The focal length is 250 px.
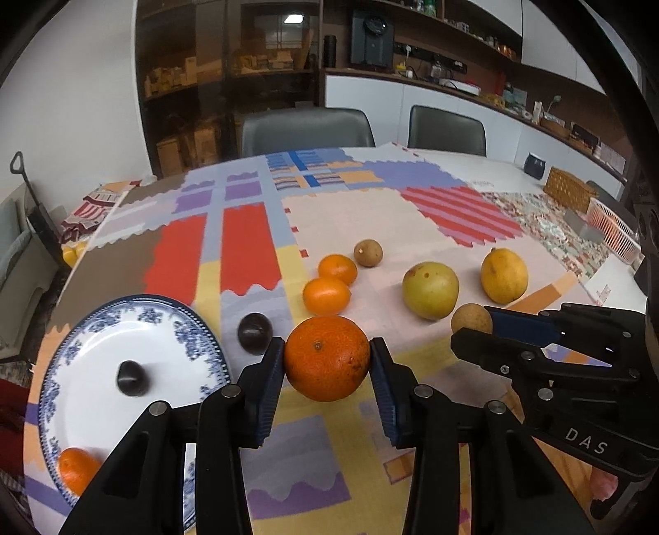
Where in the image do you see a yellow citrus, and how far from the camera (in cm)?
(503, 275), 19.8 cm

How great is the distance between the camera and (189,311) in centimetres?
19.1

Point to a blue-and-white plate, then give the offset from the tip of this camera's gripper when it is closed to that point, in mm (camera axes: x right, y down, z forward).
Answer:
(194, 342), offset (-103, 14, 43)

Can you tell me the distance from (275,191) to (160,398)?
13.39 inches

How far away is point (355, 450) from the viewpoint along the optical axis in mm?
133

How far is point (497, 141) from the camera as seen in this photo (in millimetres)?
1268

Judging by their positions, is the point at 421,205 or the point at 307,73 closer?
the point at 421,205

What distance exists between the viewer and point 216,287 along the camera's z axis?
0.761 ft

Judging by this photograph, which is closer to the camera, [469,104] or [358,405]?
[358,405]

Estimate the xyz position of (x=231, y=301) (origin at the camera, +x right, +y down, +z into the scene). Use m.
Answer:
(-0.087, 0.020, 0.220)

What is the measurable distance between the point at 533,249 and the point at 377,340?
1.204ft

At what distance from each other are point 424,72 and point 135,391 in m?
1.991

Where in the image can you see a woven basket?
(571, 190)

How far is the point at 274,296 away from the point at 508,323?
190 mm

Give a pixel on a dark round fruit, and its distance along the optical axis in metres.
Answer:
(254, 332), 0.172 metres

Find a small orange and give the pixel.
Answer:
[76, 469]

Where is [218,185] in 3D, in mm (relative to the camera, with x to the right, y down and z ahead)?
(-203, -177, 420)

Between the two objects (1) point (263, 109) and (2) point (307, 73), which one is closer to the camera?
(2) point (307, 73)

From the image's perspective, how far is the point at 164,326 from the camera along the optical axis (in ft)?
0.603

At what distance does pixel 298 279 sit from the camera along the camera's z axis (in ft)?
0.796

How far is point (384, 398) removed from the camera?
8.8 cm

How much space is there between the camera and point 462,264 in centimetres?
26.8

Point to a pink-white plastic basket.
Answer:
(614, 229)
